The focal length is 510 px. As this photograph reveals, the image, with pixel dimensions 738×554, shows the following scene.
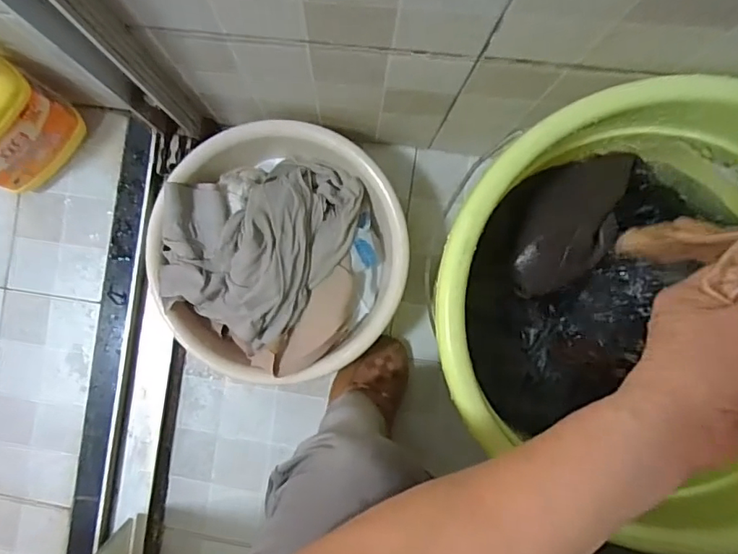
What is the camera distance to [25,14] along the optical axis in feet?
1.23

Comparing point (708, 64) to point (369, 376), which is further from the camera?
point (369, 376)

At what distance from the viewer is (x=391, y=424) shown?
2.314ft

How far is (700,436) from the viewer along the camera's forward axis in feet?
0.87

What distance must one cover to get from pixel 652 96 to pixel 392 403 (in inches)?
17.72

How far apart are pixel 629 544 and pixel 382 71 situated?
0.45 metres

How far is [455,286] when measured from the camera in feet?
1.40

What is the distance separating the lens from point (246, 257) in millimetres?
595

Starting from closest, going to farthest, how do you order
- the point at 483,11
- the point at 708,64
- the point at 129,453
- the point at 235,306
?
1. the point at 483,11
2. the point at 708,64
3. the point at 235,306
4. the point at 129,453

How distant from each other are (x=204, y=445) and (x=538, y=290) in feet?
1.67

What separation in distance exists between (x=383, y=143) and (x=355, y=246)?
0.17 m

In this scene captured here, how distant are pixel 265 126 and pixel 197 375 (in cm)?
37.0

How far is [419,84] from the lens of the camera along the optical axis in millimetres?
531

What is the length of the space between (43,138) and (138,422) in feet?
1.34

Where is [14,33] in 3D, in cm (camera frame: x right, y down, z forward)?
(-40.0, -27.6, 52.9)

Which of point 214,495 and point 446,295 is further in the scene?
point 214,495

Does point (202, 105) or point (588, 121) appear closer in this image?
point (588, 121)

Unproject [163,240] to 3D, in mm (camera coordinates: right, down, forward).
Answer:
(-254, -45, 606)

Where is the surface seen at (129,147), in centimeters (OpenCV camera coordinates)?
(-35.2, -19.2, 71.4)

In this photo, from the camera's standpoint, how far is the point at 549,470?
0.26 meters

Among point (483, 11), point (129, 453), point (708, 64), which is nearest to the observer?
point (483, 11)

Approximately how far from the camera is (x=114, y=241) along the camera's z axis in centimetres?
70.3

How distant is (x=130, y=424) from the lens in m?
0.69
